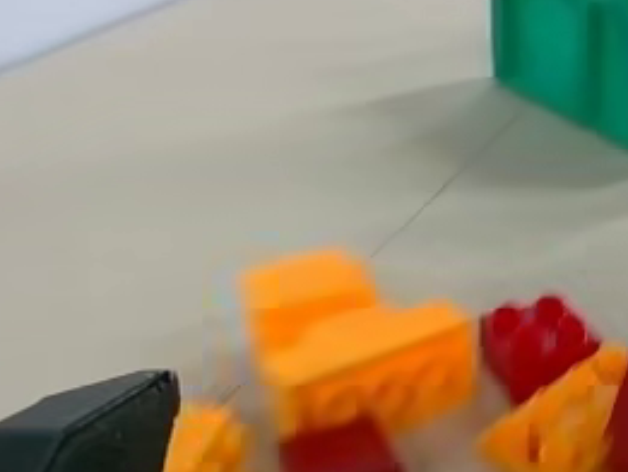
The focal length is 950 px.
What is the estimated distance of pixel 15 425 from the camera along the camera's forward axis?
80 millimetres

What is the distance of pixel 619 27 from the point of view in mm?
445

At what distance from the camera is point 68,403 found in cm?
8.7

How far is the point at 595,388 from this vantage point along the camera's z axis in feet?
0.821

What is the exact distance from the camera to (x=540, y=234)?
396 mm

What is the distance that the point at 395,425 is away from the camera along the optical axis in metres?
0.280

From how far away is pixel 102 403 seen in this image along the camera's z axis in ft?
0.286

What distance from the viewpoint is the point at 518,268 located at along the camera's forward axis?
36.9cm
